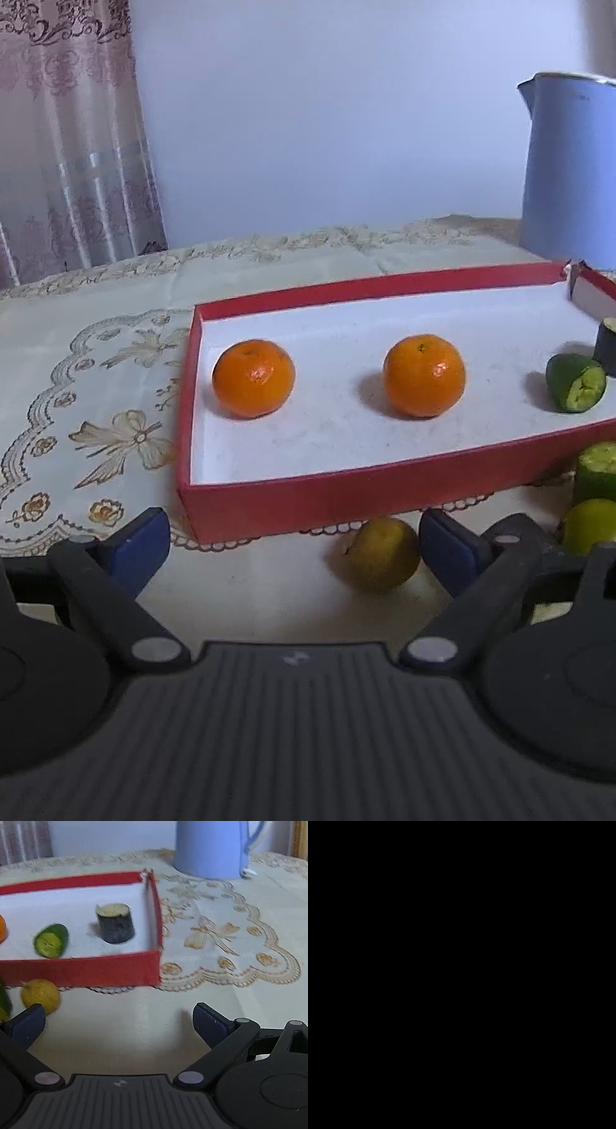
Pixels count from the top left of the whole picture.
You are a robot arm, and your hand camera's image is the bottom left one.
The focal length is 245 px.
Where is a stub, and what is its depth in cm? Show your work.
Pixel: (116, 923)
Edges: (111, 903), (119, 943)
Apparent span = sqrt((119 - 111)^2 + (943 - 903)^2) = 41 px
Real span: about 4.2 cm
Depth = focal length * real span / apparent span = 245 * 4.2 / 41 = 25.1 cm
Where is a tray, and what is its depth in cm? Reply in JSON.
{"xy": [30, 970], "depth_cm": 18.5}
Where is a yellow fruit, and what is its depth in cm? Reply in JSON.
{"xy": [40, 995], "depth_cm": 16.5}
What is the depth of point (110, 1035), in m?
0.158
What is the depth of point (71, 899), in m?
0.341
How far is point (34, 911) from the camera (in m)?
0.322
